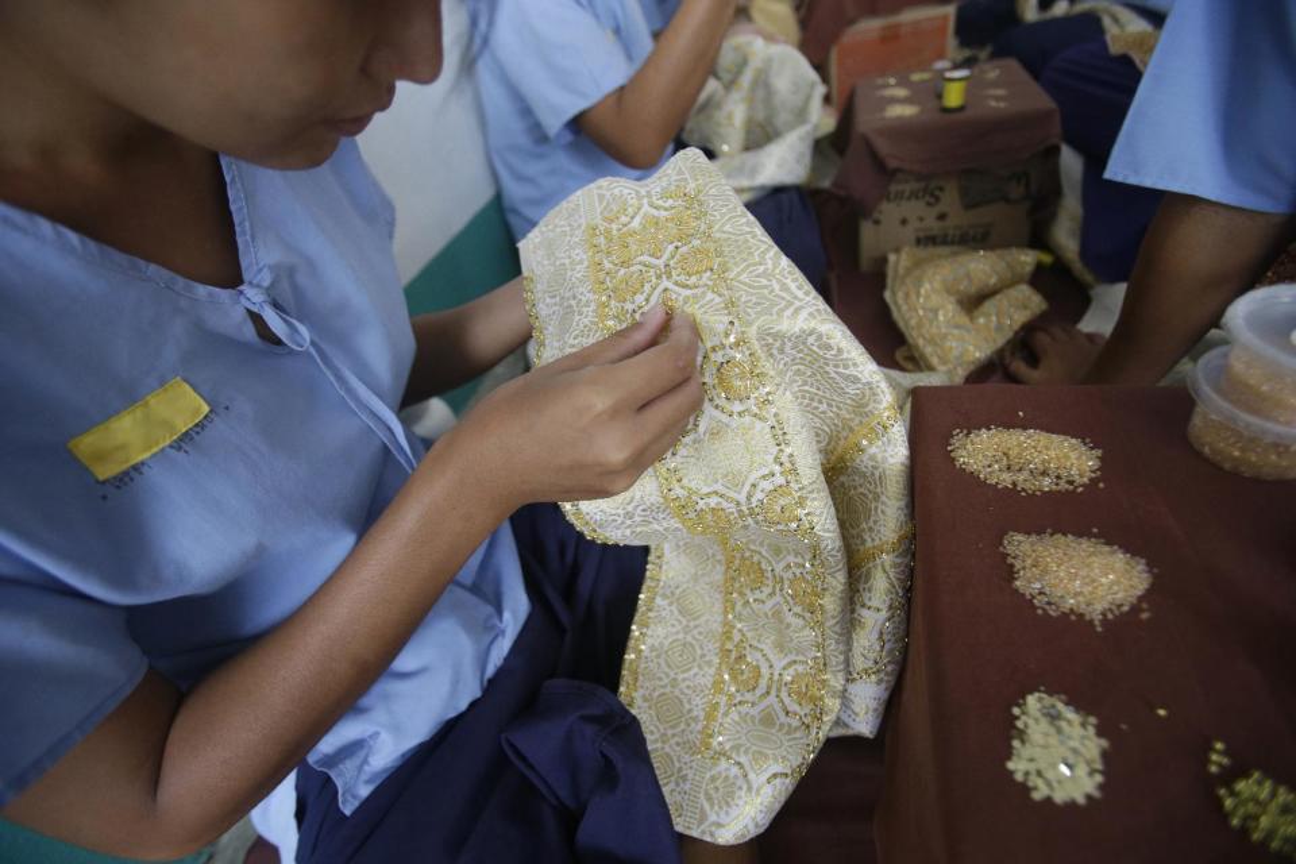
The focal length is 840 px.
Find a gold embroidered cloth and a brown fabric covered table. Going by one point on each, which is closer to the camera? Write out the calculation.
Gold embroidered cloth: at (741, 496), depth ≈ 58.9 cm
Brown fabric covered table: at (941, 134), depth ≈ 136.4 cm
Depths: 58.9 < 136.4
Closer: gold embroidered cloth
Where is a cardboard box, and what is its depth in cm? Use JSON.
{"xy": [960, 209], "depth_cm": 145.8}
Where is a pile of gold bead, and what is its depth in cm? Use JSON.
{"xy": [1026, 459], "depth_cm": 54.4}
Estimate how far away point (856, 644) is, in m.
0.627
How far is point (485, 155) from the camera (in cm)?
127.8
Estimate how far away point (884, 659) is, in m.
0.625
